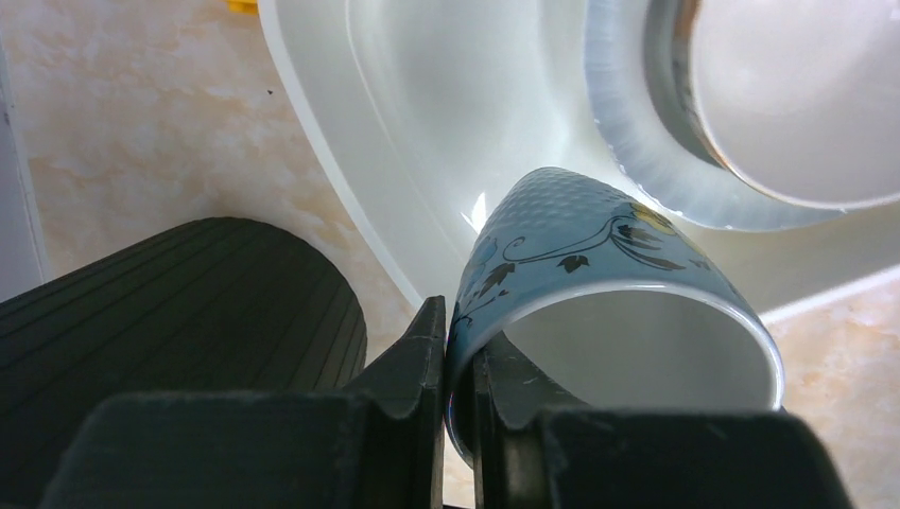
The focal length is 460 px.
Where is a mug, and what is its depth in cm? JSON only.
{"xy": [673, 318], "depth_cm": 13.9}
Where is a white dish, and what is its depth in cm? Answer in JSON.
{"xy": [432, 121], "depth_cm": 28.3}
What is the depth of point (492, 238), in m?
0.132
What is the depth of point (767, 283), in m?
0.248
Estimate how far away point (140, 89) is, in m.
0.287
